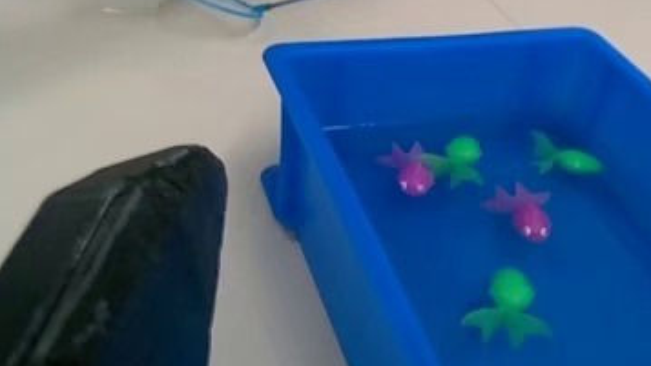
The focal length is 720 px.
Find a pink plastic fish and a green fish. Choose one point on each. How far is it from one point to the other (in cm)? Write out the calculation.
Pink plastic fish: at (527, 219), depth: about 34.4 cm
Green fish: at (464, 152), depth: about 37.4 cm
Difference in the image plane: about 4.3 cm
Depth difference = 37.4 - 34.4 = 3.0 cm
Distance = sqrt(difference in the image plane^2 + depth difference^2) = sqrt(4.3^2 + 3.0^2) = 5.2 cm
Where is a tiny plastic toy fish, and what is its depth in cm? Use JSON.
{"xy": [513, 294], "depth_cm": 30.1}
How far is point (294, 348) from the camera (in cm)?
27.6
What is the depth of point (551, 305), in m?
0.306
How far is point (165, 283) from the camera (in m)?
0.073
